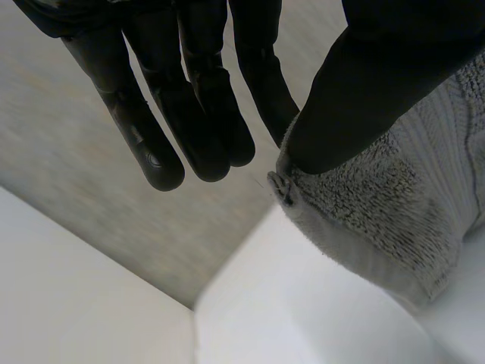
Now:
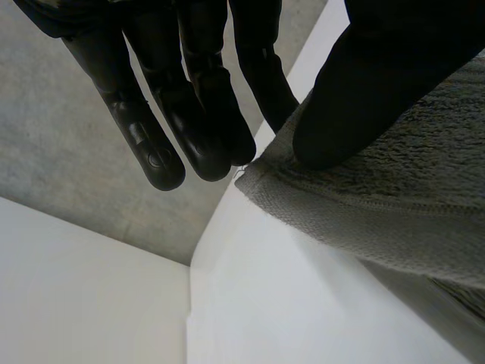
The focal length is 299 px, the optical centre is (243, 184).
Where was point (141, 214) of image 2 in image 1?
[164, 261]
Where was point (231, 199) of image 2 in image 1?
[237, 263]
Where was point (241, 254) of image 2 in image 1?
[248, 307]
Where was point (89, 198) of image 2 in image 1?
[130, 243]
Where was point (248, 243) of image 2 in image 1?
[254, 301]
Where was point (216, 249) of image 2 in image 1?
[223, 300]
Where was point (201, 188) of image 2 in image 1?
[213, 250]
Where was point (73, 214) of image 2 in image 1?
[113, 252]
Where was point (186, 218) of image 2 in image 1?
[197, 270]
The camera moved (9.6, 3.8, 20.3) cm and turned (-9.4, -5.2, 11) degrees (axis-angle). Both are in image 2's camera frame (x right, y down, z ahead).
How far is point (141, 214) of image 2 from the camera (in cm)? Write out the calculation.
Same point in image 1: (164, 261)
Lens distortion: small
Corrected for the turn = (164, 261) rotated by (9.4, 5.2, -11) degrees = (205, 220)
Disparity in x = 205 − 141 = 64 px
Pixels from centre = 205 − 243 = -38 px
Depth = (focal length × move right − pixels from centre × move ahead) / disparity = (299 × 9.6 − (-38) × 20.3) / 64 = (2870.4 − (-771.4)) / 64 = 3641.8 / 64 = 56.9 cm
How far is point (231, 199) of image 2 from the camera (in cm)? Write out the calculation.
Same point in image 1: (237, 263)
Lens distortion: small
Corrected for the turn = (237, 263) rotated by (9.4, 5.2, -11) degrees = (274, 210)
Disparity in x = 274 − 231 = 43 px
Pixels from centre = 274 − 243 = 31 px
Depth = (focal length × move right − pixels from centre × move ahead) / disparity = (299 × 9.6 − 31 × 20.3) / 43 = (2870.4 − 629.3) / 43 = 2241.1 / 43 = 52.1 cm
